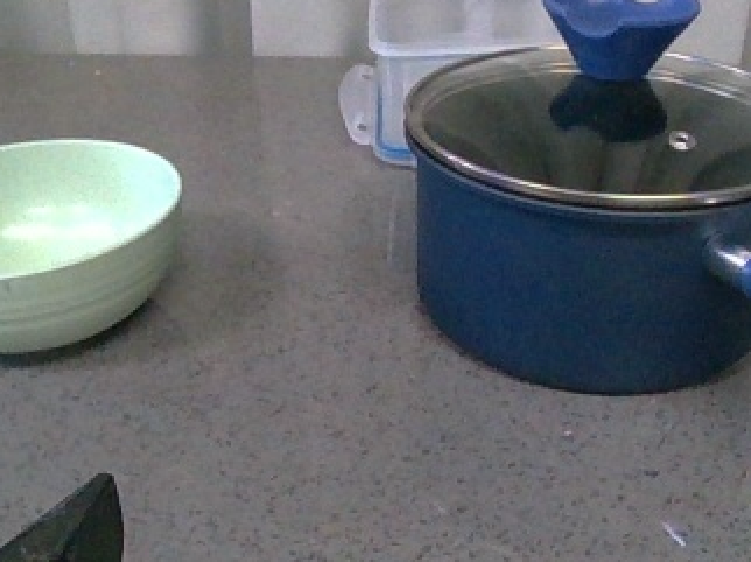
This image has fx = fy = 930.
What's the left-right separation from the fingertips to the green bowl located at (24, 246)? It comes to 189 mm to the left.
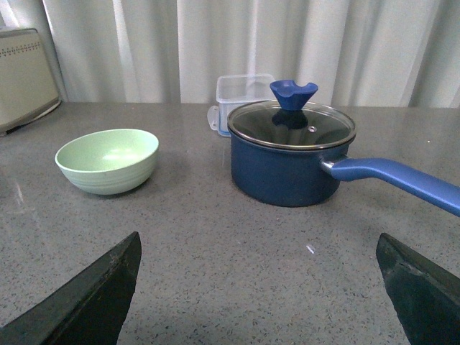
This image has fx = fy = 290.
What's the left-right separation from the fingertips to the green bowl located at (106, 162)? It comes to 196 mm to the left.
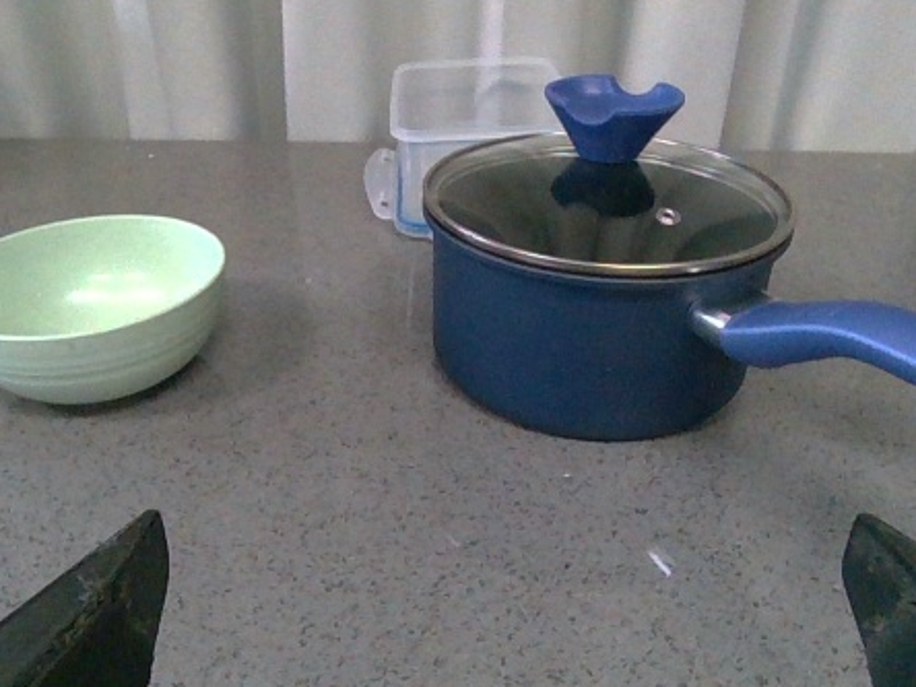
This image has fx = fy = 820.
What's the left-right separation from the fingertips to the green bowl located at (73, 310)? It comes to 192 mm to the left.
